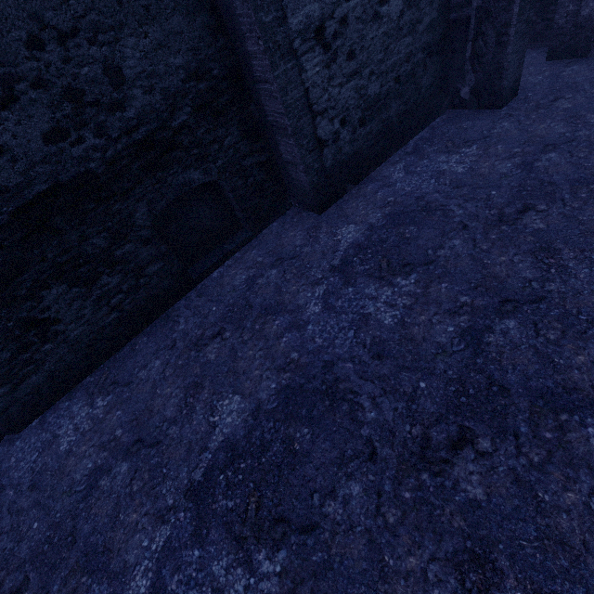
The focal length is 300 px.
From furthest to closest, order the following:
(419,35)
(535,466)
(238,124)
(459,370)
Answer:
(419,35) → (238,124) → (459,370) → (535,466)

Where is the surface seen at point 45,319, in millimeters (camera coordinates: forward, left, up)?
(4160, 3517, -319)

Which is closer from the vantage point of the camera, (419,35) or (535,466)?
(535,466)

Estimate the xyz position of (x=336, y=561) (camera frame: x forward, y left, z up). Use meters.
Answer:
(2.39, -0.32, -2.13)

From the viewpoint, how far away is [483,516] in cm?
228

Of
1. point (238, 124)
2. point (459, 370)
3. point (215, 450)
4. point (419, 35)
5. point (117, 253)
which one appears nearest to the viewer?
point (459, 370)

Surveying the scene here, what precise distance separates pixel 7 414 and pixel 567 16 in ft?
40.1

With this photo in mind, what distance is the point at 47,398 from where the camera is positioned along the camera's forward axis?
4.61 meters

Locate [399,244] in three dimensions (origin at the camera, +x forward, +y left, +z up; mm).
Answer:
(4453, -1538, 786)

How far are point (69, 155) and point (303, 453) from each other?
173 inches

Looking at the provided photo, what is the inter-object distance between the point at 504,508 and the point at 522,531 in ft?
0.50

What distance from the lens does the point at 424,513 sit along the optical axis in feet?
7.88

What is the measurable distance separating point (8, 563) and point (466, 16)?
10387 millimetres

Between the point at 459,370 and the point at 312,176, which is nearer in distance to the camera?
the point at 459,370

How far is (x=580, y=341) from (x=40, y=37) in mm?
6197

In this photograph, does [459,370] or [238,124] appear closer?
[459,370]

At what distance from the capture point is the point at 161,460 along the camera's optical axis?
11.4ft

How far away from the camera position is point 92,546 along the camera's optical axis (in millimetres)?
3107

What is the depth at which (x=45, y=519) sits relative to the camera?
3.49 m

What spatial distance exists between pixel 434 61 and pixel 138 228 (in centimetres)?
633

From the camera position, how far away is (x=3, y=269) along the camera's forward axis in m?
3.64

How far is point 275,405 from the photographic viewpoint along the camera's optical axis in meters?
3.45

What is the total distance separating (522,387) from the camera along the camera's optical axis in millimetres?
2736
